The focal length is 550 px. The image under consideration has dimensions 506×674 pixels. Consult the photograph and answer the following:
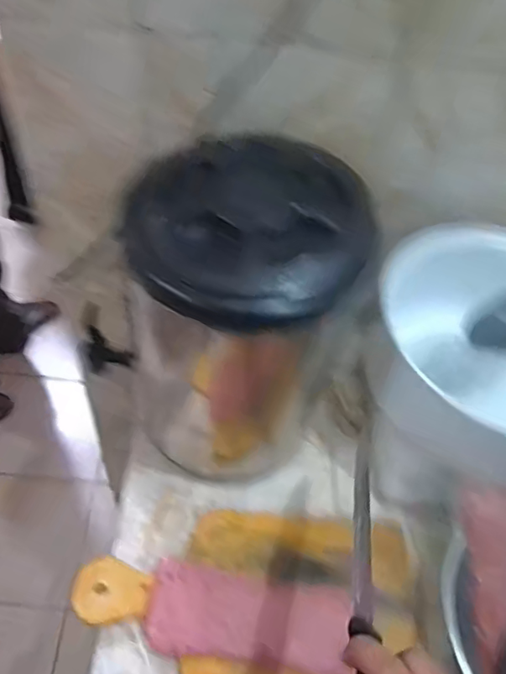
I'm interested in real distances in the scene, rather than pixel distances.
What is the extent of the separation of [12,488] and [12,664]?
16.03 inches

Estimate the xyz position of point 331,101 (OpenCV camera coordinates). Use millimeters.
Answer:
(78, -233, 534)

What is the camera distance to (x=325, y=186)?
46.0 centimetres

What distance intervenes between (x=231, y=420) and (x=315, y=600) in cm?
19.9

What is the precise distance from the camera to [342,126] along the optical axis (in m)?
0.558

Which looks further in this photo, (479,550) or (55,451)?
(55,451)

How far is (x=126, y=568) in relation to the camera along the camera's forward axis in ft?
1.992

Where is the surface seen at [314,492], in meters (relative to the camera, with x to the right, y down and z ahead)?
(0.073, 0.184, 0.675)

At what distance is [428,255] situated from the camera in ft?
2.108

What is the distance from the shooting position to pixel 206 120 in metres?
0.531

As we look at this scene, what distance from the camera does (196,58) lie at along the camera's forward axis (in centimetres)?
50.5

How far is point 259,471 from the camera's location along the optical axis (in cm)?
67.0

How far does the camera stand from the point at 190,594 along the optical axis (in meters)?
0.577

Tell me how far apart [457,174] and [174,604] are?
21.23 inches

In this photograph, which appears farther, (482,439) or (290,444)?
(290,444)

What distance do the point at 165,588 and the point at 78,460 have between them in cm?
104.7

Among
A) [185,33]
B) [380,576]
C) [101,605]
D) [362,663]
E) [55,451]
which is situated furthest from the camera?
[55,451]

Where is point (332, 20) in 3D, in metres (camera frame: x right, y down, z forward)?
(0.068, -0.272, 0.461)

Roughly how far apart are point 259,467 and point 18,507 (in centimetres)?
105.9

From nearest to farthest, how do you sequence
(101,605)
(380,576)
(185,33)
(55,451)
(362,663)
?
(362,663)
(185,33)
(101,605)
(380,576)
(55,451)

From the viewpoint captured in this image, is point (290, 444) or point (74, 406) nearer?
point (290, 444)

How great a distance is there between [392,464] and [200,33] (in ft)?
1.650

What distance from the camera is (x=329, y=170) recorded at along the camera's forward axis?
0.471 meters
